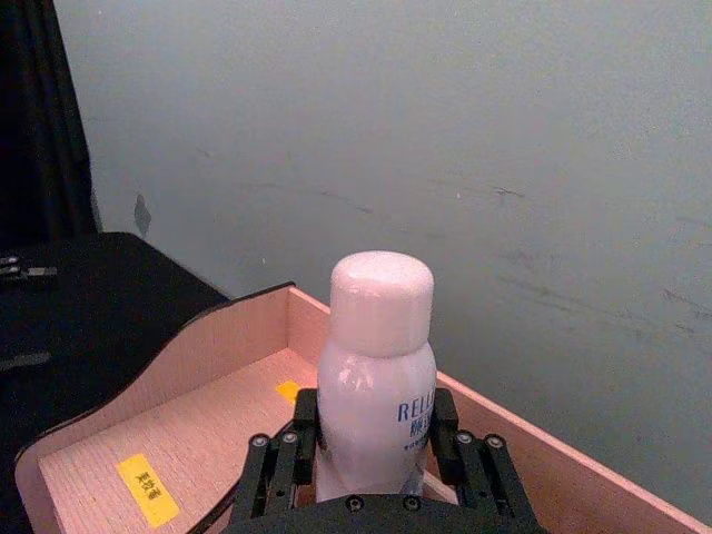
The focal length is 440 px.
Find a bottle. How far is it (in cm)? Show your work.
Pixel: (376, 364)
Edges: (319, 375), (435, 378)
Span in the image = sqrt((435 - 319)^2 + (378 - 375)^2) = 116 px
Actual span ≈ 3.8 cm
Distance = focal length * actual span / span in the image = 440 * 3.8 / 116 = 14.4 cm
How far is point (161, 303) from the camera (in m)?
0.565
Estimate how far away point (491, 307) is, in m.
0.322
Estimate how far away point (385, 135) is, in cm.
34.4
